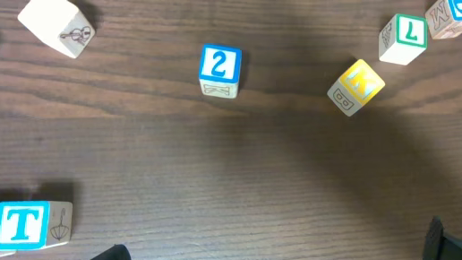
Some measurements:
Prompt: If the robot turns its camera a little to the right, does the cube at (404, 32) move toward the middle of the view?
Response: yes

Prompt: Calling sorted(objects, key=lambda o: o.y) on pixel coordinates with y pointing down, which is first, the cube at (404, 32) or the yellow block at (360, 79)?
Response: the cube

